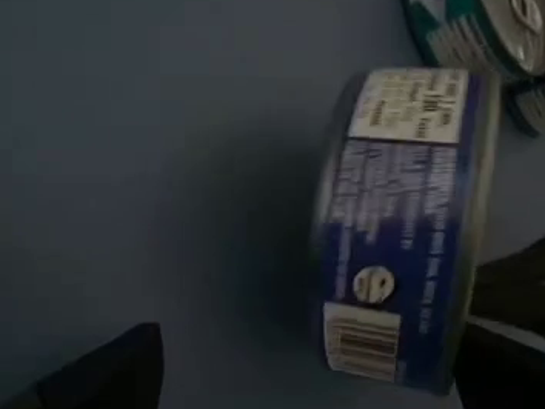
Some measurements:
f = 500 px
Taking x to grow rightward, would the offset dx = x_centre - x_object for the silver-topped can at (476, 16) be positive or negative?
negative
Looking at a transparency of this image from the side where it reads correctly, is the silver-topped can at (476, 16) to the left or right?
right
Suppose someone stood far beyond both objects, looking straight back toward the camera. Which would be farther from them, the silver-topped can at (476, 16) or the blue-labelled can at (414, 129)?
the blue-labelled can
If this picture were rotated 90 degrees counterclockwise, which of the blue-labelled can at (414, 129) or the silver-topped can at (476, 16) would be further left?
the silver-topped can
For someone behind the camera facing the same way, is the blue-labelled can at (414, 129) on their left-hand side?
no
